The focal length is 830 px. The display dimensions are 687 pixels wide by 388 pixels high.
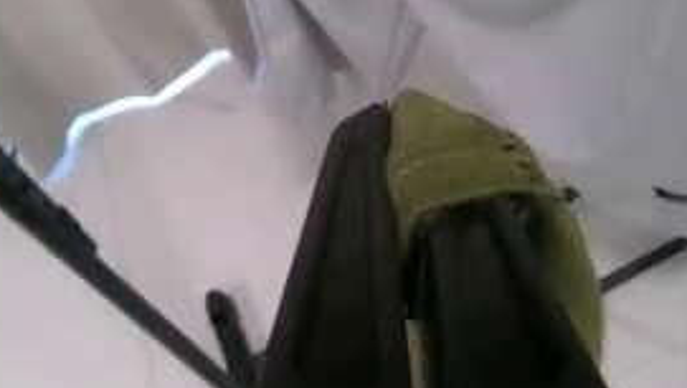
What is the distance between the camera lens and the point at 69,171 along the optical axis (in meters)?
1.461

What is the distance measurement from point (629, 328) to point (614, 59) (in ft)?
1.678

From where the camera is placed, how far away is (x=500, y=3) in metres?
0.626

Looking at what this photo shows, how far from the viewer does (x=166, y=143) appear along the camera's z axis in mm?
1435

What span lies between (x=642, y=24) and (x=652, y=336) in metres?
0.556

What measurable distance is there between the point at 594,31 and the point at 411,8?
15.0 cm

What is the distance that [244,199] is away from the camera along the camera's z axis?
132.0 cm

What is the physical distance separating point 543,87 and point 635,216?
20.8 cm

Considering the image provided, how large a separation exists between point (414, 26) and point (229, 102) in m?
0.759

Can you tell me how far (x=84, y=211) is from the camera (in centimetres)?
139.8

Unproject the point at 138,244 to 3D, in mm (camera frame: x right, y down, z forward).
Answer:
(-332, 80, 1329)

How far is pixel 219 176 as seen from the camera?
1358 millimetres

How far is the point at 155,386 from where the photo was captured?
46.60 inches

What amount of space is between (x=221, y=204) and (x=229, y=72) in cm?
28.6

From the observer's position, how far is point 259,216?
4.243 ft

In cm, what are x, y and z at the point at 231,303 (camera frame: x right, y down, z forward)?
(-16.2, 15.6, 120.0)

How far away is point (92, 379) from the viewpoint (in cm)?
122.0

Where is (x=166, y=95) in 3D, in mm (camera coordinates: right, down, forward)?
(-325, -183, 1495)
